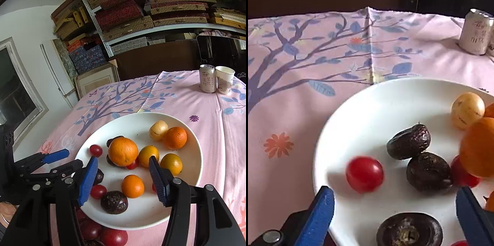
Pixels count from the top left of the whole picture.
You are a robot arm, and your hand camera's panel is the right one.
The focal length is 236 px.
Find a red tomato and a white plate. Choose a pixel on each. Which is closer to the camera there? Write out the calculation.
Red tomato: pixel (365, 174), depth ≈ 17.6 cm
White plate: pixel (359, 113), depth ≈ 23.2 cm
Comparison: 17.6 < 23.2
Closer to the camera: red tomato
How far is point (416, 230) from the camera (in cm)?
15.2
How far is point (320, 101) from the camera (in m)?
0.28
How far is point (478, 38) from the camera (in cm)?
44.0
